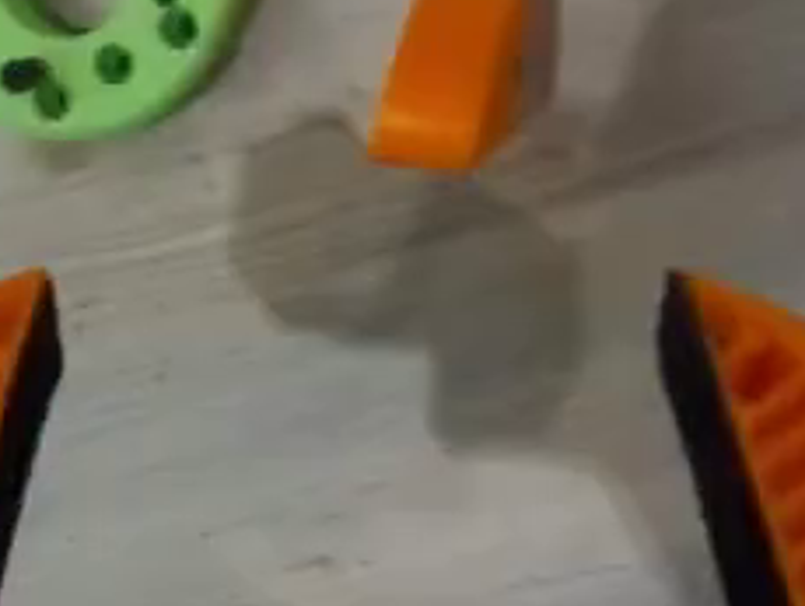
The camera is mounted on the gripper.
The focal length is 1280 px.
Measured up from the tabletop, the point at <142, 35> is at 2.1cm.
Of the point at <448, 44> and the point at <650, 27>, the point at <448, 44> is higher.
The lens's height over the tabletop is 32.2cm.
